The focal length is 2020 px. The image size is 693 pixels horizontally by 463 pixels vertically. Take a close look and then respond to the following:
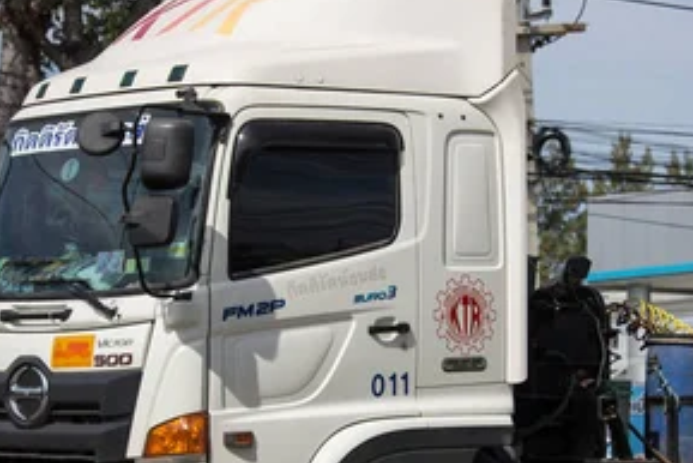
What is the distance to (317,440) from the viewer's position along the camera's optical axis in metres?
9.43

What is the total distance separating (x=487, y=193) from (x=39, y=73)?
11652 mm

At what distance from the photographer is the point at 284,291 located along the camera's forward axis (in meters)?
9.41

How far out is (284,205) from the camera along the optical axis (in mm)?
9519

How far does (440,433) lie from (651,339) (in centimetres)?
193

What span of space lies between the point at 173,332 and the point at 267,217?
0.75m

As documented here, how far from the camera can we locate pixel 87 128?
9.49 meters

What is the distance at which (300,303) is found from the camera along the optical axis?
9.47m

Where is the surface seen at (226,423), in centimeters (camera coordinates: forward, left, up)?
(917, 54, -87)

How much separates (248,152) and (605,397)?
260cm

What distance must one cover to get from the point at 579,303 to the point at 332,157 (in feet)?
5.97

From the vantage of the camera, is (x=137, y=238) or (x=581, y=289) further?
(x=581, y=289)

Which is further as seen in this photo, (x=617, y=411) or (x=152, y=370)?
(x=617, y=411)

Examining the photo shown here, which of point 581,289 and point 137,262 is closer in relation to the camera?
point 137,262

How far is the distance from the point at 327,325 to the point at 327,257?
32 centimetres

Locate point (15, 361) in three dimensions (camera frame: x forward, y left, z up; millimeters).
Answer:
(9489, 1544, -606)

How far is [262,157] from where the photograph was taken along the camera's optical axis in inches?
374

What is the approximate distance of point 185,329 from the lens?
9.11 m

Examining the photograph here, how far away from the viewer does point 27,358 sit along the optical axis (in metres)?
9.45

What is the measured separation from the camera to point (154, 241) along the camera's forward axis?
9052 mm

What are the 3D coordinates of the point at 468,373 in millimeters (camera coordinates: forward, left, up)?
(9921, -603, -697)
